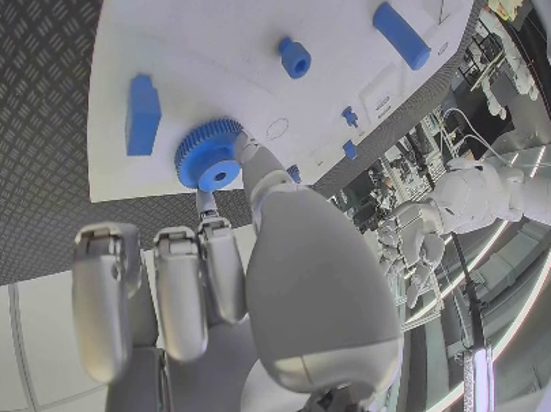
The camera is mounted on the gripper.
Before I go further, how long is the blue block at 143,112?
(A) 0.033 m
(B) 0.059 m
(A)

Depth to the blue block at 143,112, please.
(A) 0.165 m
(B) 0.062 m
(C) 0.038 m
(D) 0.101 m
(B)

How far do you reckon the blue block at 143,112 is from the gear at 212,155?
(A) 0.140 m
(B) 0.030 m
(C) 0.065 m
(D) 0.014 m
(C)

